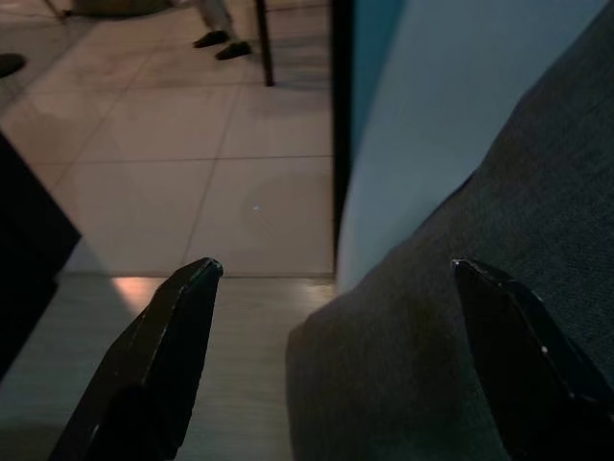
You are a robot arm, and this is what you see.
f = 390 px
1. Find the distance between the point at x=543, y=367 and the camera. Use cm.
7.1 centimeters
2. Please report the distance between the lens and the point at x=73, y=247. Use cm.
100.2 centimeters
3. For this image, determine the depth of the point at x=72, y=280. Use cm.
94.7 centimeters
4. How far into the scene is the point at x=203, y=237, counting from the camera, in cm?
98.0 centimeters
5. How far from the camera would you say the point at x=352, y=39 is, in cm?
53.7 centimeters
